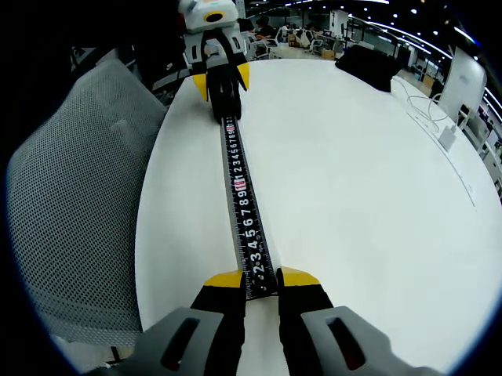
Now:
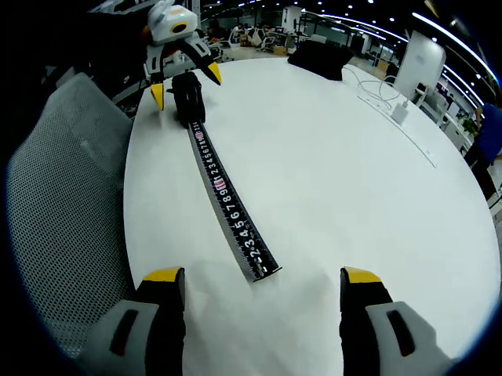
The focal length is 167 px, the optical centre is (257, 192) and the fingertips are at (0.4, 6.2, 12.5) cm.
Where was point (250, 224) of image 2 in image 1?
[261, 236]
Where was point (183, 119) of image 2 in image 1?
[216, 112]
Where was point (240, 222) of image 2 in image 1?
[252, 231]
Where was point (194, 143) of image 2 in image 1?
[224, 138]
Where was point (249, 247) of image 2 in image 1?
[255, 261]
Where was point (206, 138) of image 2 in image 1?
[237, 132]
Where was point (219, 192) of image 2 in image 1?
[237, 193]
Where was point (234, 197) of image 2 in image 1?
[251, 202]
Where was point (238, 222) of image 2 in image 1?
[250, 230]
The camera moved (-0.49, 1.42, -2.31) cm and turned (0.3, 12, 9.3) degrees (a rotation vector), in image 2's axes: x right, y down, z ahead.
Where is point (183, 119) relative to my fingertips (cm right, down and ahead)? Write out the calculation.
Same point in image 1: (216, 112)
Lens distortion: too large to triangulate
Depth by eye ≈ 23.8 cm
Right of the camera ≈ -12.3 cm
Down from the camera ≈ -12.2 cm
Offset = (right, down, depth) - fingertips = (-12.3, -12.2, 23.8) - (0.4, 6.2, 12.5) = (-12.7, -18.4, 11.3) cm
Would the fingertips close on that exact spot? no
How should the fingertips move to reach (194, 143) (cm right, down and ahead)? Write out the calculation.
Same point in image 1: (224, 138)
Lens distortion: too large to triangulate
Depth by eye ≈ 21.5 cm
Right of the camera ≈ -8.7 cm
Down from the camera ≈ -6.9 cm
Offset = (right, down, depth) - fingertips = (-8.7, -6.9, 21.5) - (0.4, 6.2, 12.5) = (-9.1, -13.1, 9.0) cm
Would the fingertips close on that exact spot? no
